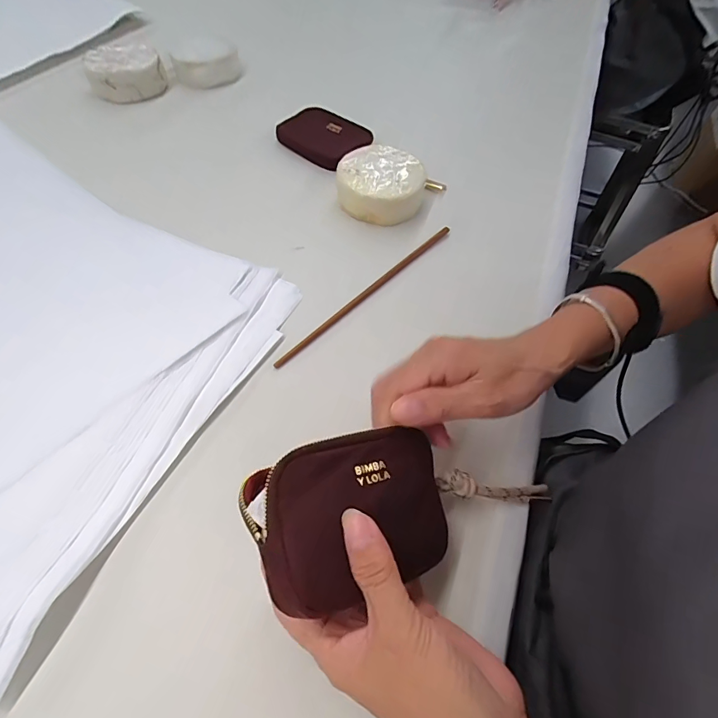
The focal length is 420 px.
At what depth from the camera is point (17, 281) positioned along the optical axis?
42.4 cm

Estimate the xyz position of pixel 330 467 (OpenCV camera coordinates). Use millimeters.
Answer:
(-15, 58, 225)

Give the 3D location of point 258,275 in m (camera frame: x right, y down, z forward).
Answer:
(-0.097, -0.080, 0.402)

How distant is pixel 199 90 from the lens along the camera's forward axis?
62.6 centimetres

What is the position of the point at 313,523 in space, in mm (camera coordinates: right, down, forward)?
(-23, 82, 209)

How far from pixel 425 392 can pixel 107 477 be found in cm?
22.5

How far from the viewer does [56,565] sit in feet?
0.838

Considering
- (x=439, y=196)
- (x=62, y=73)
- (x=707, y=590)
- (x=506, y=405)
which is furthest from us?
(x=62, y=73)

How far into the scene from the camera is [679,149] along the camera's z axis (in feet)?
3.748

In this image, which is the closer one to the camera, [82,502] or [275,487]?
[275,487]

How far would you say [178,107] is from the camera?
0.643 metres

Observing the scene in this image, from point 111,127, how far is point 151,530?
61.4 centimetres

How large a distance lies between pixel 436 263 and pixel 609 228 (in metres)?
1.240

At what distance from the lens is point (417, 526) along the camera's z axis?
23.6 cm

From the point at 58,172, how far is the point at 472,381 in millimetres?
525

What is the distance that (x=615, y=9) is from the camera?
1.094 meters

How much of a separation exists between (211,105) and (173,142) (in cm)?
8.8

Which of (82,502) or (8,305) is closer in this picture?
(82,502)

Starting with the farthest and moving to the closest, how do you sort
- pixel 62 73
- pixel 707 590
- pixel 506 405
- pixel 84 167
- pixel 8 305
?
1. pixel 84 167
2. pixel 62 73
3. pixel 8 305
4. pixel 506 405
5. pixel 707 590

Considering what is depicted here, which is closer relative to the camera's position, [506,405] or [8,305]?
[506,405]

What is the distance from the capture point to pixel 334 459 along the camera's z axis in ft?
0.746

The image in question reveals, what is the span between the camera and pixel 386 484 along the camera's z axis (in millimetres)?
237

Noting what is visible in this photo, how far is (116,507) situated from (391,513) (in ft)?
0.616
